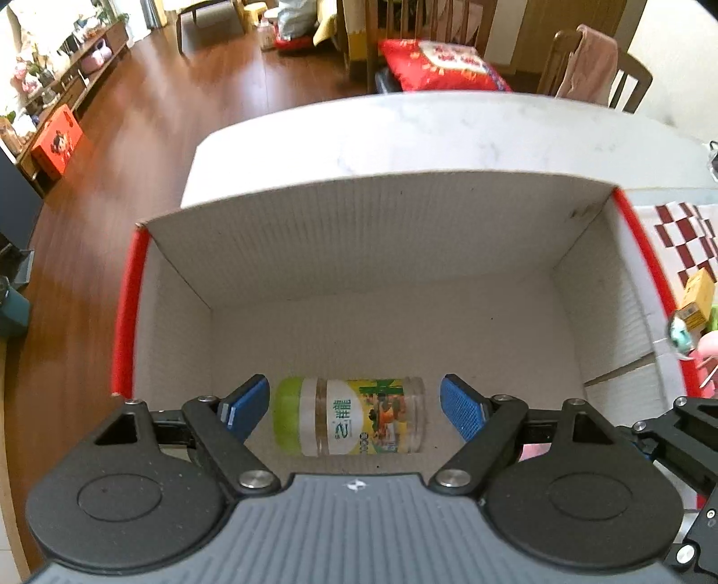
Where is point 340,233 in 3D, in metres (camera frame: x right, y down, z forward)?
(-0.008, -0.036, 0.183)

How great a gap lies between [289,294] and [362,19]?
1.631 m

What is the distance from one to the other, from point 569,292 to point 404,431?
0.566ft

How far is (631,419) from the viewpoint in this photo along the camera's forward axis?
0.156 meters

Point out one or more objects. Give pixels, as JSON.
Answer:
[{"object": "glossy clear-plastic jar", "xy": [354, 416]}]

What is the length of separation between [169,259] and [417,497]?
17.4 centimetres

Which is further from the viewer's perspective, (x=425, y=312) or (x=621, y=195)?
(x=425, y=312)

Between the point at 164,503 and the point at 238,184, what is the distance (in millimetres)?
298

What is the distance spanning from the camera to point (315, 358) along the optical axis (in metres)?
0.223

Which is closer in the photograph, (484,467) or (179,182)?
(484,467)

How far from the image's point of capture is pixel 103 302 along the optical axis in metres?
1.066

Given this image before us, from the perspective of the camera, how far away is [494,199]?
171 mm

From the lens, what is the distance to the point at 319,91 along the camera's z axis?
1.577m

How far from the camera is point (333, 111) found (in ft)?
1.121

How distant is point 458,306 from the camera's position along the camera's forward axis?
0.238m

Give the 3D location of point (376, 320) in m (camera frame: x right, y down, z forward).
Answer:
(0.015, 0.014, 0.234)

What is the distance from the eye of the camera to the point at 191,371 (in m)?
0.177

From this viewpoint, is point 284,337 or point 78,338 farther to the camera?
point 78,338
